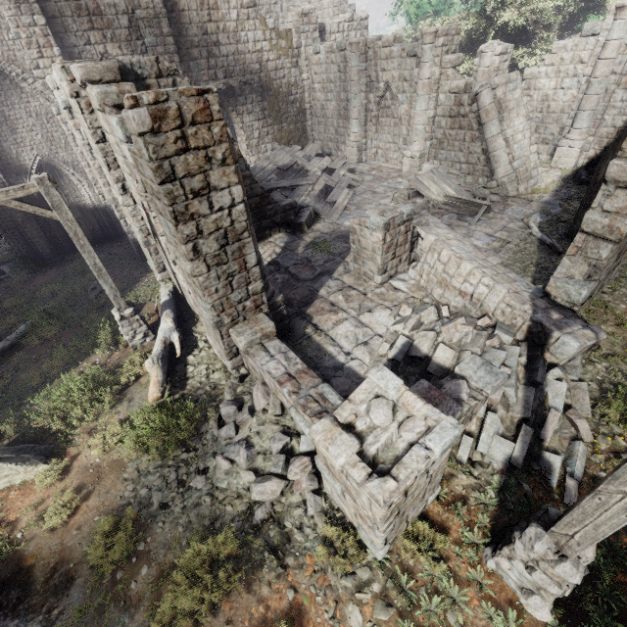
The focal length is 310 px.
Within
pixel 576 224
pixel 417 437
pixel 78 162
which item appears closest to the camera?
pixel 417 437

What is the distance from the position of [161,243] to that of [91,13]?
43.4ft

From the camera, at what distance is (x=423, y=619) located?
4.04 m

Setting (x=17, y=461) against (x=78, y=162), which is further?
(x=78, y=162)

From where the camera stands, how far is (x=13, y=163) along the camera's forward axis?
563 inches

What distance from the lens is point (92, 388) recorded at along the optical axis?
7762 mm

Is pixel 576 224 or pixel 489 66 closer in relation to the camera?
pixel 576 224

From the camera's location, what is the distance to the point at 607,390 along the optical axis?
6184 millimetres

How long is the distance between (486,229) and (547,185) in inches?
217

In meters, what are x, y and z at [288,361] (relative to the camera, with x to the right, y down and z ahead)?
(-0.51, 0.97, 6.43)

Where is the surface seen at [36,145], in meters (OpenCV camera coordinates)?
(-12.88, -7.82, 14.59)

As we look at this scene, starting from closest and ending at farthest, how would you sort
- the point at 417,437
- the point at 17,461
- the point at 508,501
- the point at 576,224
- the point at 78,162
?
the point at 417,437
the point at 508,501
the point at 17,461
the point at 576,224
the point at 78,162

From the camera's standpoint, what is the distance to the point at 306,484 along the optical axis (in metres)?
5.16

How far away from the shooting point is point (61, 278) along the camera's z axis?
1462cm

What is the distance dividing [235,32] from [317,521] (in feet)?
75.5

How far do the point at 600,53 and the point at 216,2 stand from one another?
18257 millimetres

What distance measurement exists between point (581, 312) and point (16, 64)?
22278mm

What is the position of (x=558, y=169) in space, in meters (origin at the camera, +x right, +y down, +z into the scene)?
(12.24, -7.16, 15.64)

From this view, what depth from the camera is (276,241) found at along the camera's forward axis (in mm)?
12695

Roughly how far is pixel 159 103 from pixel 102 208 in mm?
16397

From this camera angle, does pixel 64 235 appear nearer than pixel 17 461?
No

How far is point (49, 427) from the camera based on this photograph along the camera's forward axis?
7.38 m

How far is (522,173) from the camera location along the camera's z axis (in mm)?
13531
